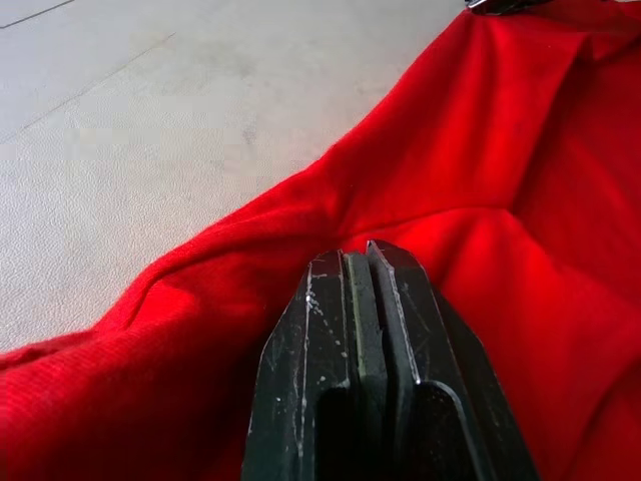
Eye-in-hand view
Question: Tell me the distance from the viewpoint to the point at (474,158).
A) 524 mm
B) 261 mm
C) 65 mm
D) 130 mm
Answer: D

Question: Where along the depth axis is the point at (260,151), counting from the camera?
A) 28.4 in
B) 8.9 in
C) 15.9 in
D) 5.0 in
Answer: D

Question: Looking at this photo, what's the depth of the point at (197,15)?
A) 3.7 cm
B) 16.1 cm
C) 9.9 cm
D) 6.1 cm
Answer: B

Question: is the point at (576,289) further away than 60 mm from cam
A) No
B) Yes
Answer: B

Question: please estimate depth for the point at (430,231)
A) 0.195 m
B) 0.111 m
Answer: B

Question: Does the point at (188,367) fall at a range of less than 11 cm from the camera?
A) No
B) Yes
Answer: B

